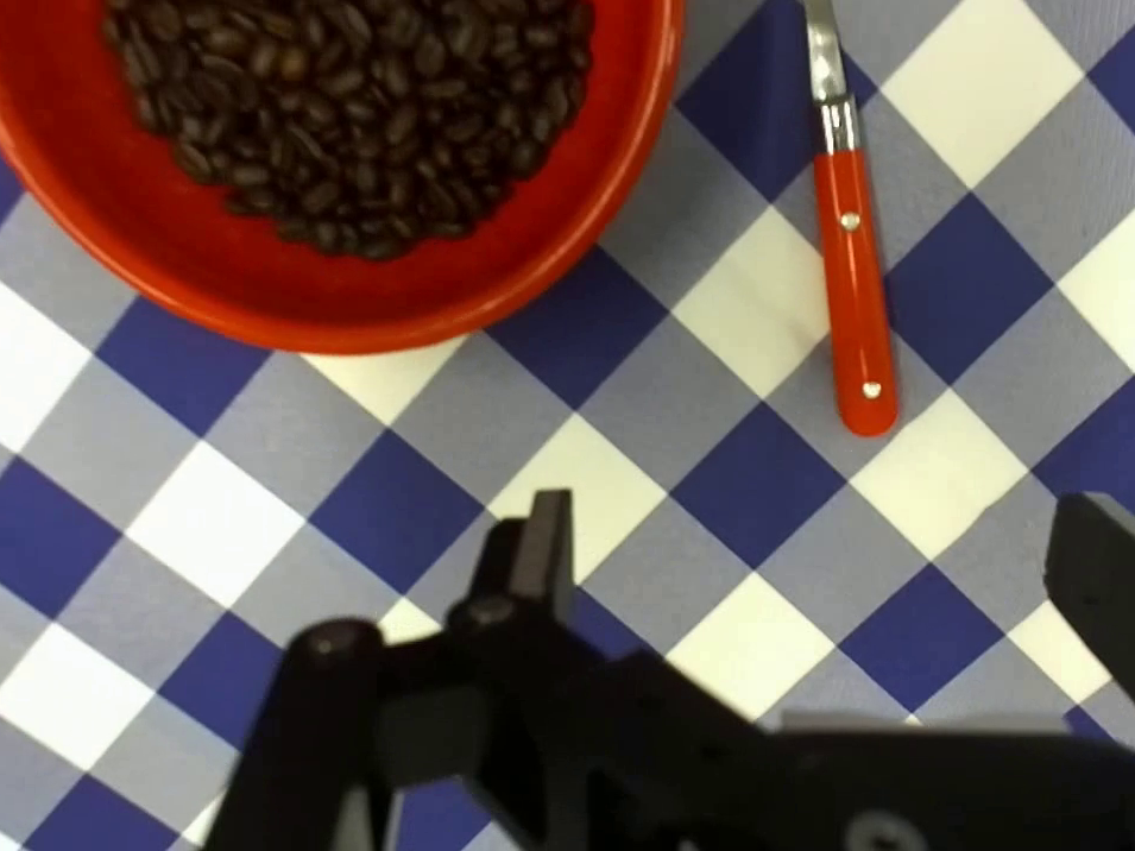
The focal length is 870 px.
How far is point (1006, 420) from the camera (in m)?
0.28
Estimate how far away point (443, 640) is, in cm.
11.3
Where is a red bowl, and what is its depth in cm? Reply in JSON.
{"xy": [281, 296], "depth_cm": 22.4}
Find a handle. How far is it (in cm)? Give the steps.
Position in the image: (851, 258)
Edge pixels: (842, 151), (871, 437)
Size in the image = √((871 - 842)² + (437 - 151)²) = 287 px
Actual size ≈ 8.7 cm
Distance from the camera = focal length × actual size / size in the image = 870 × 8.7 / 287 = 26.4 cm
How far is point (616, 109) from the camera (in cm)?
21.5
